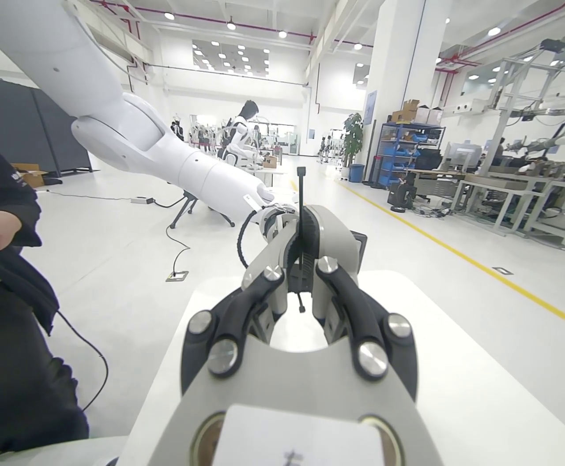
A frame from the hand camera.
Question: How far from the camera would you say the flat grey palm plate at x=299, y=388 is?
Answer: The flat grey palm plate at x=299, y=388 sits about 0.05 meters away.

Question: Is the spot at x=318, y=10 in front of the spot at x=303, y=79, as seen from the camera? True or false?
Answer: true

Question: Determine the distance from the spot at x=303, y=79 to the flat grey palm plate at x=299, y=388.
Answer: Just about 7.98 meters.

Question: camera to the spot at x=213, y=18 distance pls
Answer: 5.37 meters or so.

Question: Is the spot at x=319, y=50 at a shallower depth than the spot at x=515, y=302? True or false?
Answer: false

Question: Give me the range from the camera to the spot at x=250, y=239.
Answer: 2.17 meters, roughly.

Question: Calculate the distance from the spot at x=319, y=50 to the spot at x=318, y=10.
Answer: Looks like 0.84 meters.

